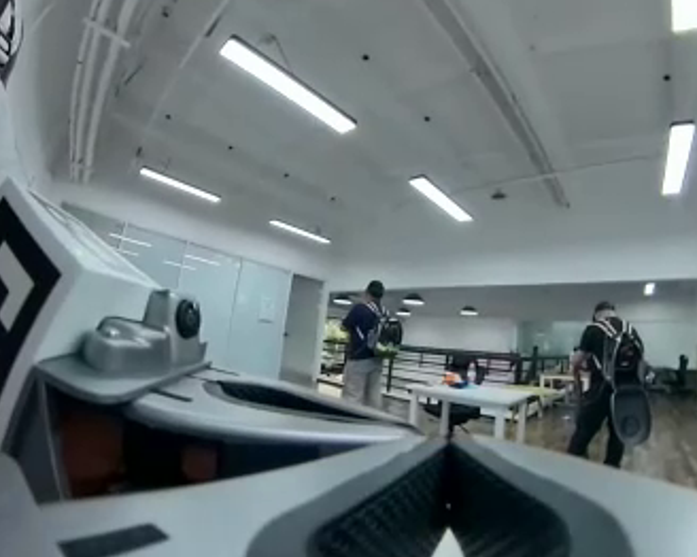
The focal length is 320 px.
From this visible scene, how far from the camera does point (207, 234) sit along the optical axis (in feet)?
18.004

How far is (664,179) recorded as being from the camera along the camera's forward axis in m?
1.953

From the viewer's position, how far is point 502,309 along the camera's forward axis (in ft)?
16.940

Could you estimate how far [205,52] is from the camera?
292.8 cm

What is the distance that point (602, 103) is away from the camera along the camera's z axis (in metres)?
2.100

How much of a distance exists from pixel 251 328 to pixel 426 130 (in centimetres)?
441.7

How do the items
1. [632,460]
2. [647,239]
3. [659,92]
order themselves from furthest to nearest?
[647,239], [632,460], [659,92]

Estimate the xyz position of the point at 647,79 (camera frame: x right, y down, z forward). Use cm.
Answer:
(233.6, -174.1, 164.1)

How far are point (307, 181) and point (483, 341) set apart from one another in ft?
13.430

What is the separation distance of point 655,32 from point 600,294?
421.9cm

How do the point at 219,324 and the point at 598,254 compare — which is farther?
the point at 219,324

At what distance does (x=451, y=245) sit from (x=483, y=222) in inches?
26.83

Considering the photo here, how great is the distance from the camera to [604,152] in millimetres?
2660

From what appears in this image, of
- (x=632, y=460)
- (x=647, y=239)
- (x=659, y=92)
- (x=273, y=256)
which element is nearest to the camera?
(x=659, y=92)

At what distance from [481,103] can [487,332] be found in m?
3.903

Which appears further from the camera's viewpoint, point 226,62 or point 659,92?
point 226,62

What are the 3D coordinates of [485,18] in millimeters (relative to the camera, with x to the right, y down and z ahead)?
(867, -1951, 1832)

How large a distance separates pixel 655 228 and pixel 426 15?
12.401 feet

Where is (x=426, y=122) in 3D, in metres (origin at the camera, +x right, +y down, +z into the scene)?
(0.790, -1.767, 3.331)

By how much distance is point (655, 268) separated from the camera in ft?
9.288

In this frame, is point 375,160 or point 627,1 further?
point 375,160

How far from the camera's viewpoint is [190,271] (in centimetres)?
532.8

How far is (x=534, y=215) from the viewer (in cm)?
421.9
